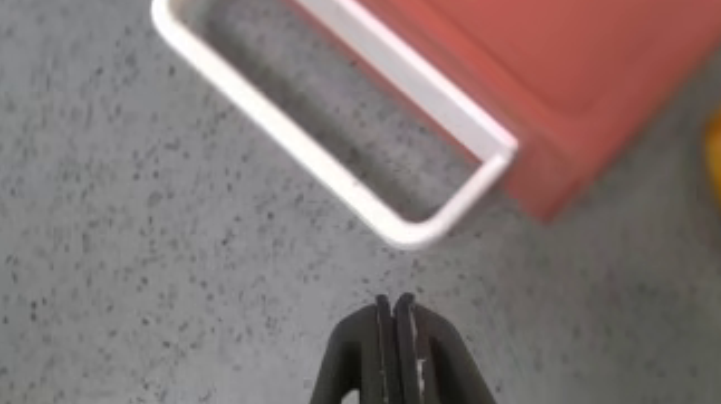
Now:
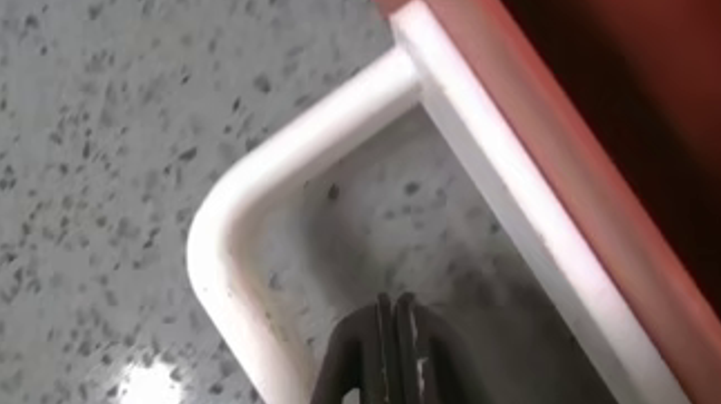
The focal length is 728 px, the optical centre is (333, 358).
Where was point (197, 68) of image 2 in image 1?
[94, 31]
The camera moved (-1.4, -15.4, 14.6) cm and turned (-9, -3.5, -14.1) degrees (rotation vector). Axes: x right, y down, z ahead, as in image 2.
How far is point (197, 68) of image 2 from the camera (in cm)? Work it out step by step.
In image 1: (94, 31)
Lens distortion: small
Corrected for the turn = (94, 31) rotated by (9, 3.5, 14.1) degrees = (230, -160)
Parallax in y = -160 - 68 = -228 px
Pixels from centre = -160 - 358 = -518 px
Depth = (focal length × move down - pixels from centre × move ahead) / parallax = (728 × (-15.4) - (-518) × 14.6) / (-228) = (-11211.2 - (-7562.8)) / (-228) = -3648.4 / (-228) = 16.0 cm
